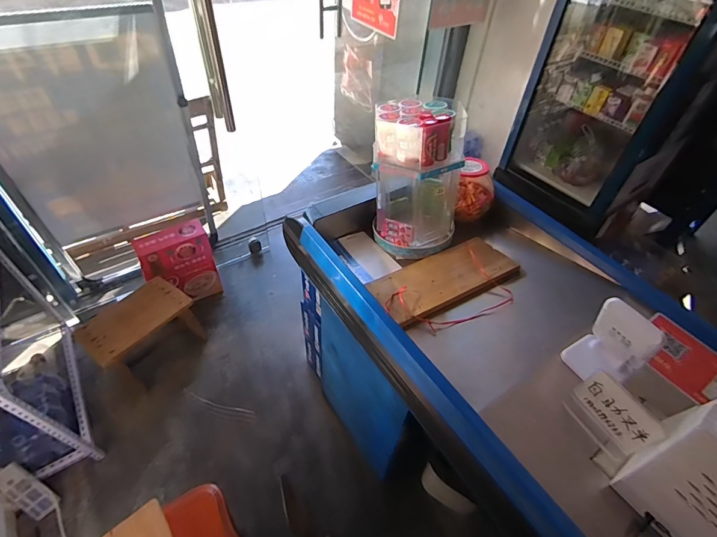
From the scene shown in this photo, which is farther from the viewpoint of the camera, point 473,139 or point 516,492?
point 473,139

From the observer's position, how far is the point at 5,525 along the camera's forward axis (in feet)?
3.710

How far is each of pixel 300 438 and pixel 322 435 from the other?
78 mm

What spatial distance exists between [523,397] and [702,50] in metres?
1.399

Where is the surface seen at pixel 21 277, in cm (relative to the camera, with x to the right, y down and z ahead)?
(-123.5, 3.4, 140.4)

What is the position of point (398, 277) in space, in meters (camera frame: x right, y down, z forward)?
(0.091, 0.020, 0.868)

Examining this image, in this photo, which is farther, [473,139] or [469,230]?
[473,139]

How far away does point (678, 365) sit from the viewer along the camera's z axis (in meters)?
0.706

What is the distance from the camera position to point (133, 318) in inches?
55.98

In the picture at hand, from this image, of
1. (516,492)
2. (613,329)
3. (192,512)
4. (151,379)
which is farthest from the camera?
(151,379)

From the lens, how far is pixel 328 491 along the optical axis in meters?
1.252

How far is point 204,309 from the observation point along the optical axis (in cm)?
177.5

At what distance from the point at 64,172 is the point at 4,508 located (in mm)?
1106

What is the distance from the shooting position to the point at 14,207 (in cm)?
137.9

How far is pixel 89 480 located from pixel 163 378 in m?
0.385

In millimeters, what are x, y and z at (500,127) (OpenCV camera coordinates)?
(750, -747, 2025)

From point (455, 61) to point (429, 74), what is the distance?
0.157 meters

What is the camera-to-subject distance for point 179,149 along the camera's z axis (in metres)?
1.548

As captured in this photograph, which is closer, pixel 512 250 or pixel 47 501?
pixel 512 250

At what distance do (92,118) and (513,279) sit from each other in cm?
145.4

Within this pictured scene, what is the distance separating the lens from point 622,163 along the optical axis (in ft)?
5.324

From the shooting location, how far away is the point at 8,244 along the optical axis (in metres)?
1.345

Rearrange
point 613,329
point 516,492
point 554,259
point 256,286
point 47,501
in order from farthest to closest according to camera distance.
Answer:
point 256,286 > point 47,501 > point 554,259 > point 613,329 > point 516,492
